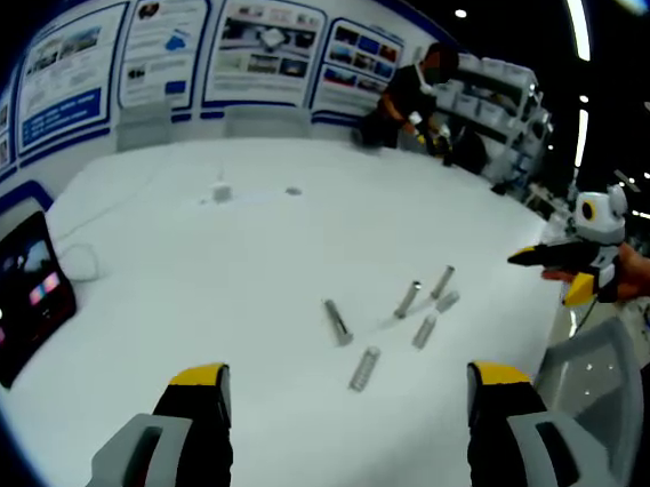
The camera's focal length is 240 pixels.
The image puts the spot at pixel [487, 95] at a depth of 252 cm.
In the depth comparison of the spot at pixel [484, 174] and the spot at pixel [384, 270], the closer one is the spot at pixel [384, 270].
Between the spot at pixel [166, 143] and the spot at pixel [398, 413], the object deeper in the scene is the spot at pixel [166, 143].
Relative to the camera, the spot at pixel [367, 282] sits at a depth of 34 cm.
